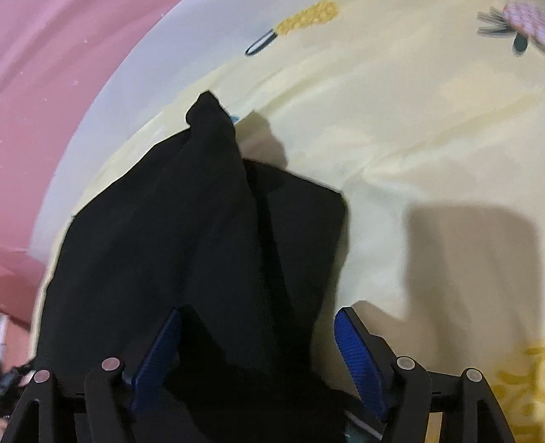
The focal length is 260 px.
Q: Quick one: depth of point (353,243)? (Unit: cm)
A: about 14.6 cm
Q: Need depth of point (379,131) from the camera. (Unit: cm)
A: about 17.4 cm
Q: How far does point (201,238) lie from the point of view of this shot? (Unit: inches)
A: about 5.2 in
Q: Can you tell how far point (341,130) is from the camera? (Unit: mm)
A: about 197 mm
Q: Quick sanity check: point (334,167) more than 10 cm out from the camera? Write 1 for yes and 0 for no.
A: 1
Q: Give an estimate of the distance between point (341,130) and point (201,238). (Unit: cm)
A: about 14.0 cm
